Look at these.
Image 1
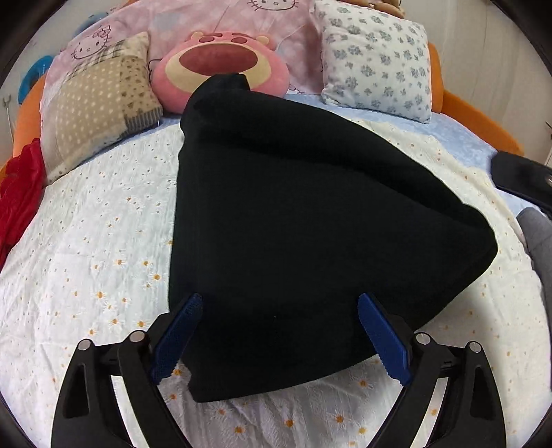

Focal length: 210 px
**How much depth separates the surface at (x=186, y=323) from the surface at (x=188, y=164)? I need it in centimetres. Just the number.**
7.8

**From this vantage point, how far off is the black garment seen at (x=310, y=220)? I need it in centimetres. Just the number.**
13.7

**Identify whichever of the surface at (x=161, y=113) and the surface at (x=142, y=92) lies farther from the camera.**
surface at (x=161, y=113)

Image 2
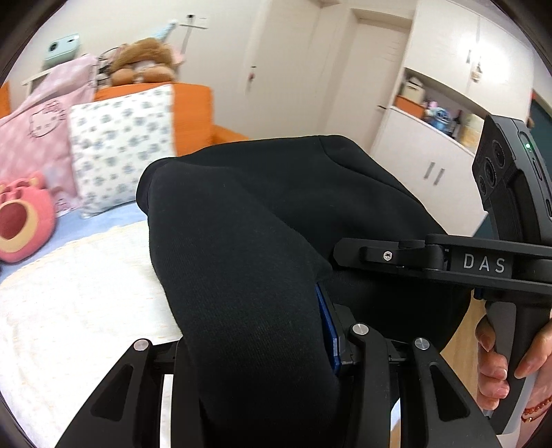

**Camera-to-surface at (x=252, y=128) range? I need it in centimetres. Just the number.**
162.3

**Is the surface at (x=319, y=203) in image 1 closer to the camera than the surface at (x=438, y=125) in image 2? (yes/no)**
Yes

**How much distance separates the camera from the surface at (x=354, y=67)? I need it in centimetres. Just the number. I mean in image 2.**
150.8

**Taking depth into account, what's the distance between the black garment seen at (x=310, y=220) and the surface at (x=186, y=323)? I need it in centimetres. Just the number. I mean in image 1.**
9.5

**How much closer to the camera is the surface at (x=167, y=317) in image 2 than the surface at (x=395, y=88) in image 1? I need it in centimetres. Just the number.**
6.9

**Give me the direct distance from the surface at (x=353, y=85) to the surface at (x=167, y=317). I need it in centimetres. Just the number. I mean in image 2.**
227.7

